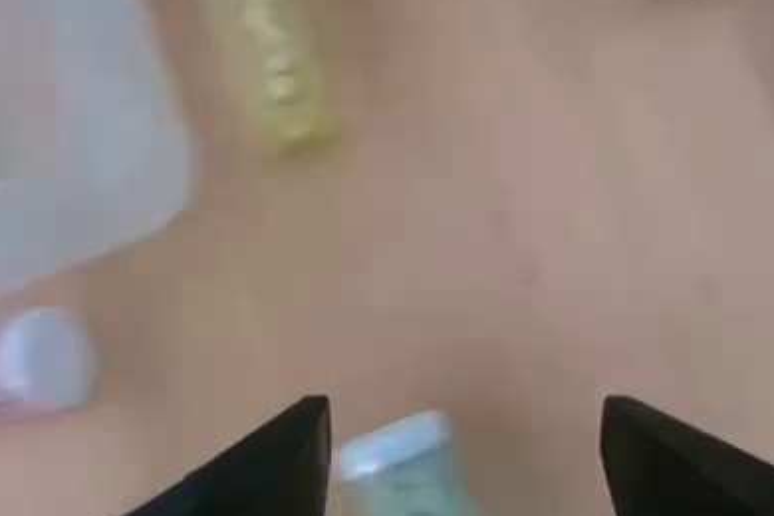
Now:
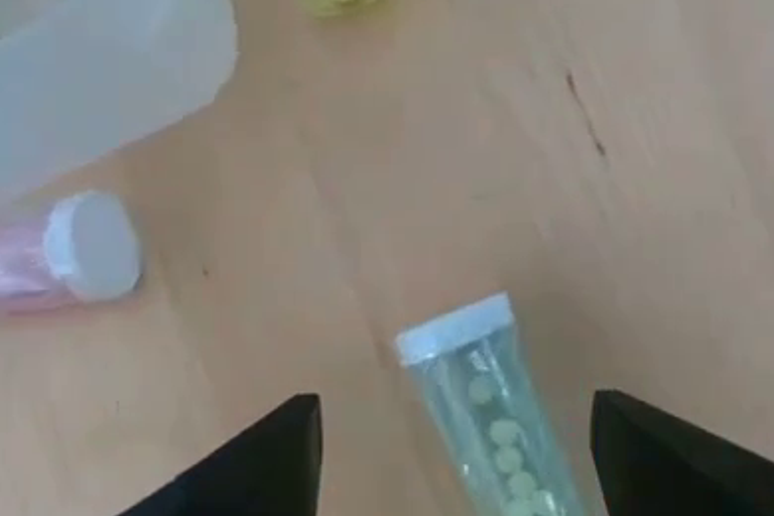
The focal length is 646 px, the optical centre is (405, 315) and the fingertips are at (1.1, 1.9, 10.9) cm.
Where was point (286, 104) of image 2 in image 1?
[238, 231]
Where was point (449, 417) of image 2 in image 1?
out of view
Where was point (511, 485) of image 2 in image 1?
out of view
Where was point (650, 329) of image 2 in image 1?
[568, 443]
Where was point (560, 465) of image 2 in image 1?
out of view
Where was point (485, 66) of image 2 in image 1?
[420, 201]
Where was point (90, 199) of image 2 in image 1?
[45, 316]
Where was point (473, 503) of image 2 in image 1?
out of view
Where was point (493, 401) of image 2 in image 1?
[431, 513]
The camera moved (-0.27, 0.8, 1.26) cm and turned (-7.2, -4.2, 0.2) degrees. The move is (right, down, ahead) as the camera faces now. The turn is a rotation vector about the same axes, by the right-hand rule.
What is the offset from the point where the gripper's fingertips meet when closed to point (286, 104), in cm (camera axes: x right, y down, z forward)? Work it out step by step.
Same point in image 1: (238, 231)
Lens distortion: small
Without the rotation = (238, 231) rotated by (7.2, 4.2, -0.2) degrees = (284, 149)
Shift in y = 149 - 104 = 45 px
Pixels from centre = 149 - 315 = -166 px
Depth = (focal length * move down - pixels from centre * move ahead) / shift = (646 * 0.8 - (-166) * 1.26) / 45 = (516.8 - (-209.16)) / 45 = 725.96 / 45 = 16.1 cm
Right of the camera = (x - centre x) * depth / focal length = (286 - 405) * 16.1 / 646 = -3.0 cm
Down from the camera = (y - centre y) * depth / focal length = (104 - 315) * 16.1 / 646 = -5.3 cm
Offset = (right, down, depth) - fingertips = (-3.0, -5.3, 16.1) - (1.1, 1.9, 10.9) = (-4.1, -7.2, 5.2) cm
Is that point where the fingertips would close? no
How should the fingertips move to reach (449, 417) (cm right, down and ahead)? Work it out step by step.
Same point in image 1: out of view, so can't triangulate
Estimated depth: about 14.0 cm
Right of the camera = (x - centre x) * depth / focal length = (449 - 405) * 14.0 / 646 = 1.0 cm
Down from the camera = (y - centre y) * depth / focal length = (417 - 315) * 14.0 / 646 = 2.2 cm
Offset = (right, down, depth) - fingertips = (1.0, 2.2, 14.0) - (1.1, 1.9, 10.9) = (-0.1, 0.3, 3.1) cm
Is that point where the fingertips would close? no
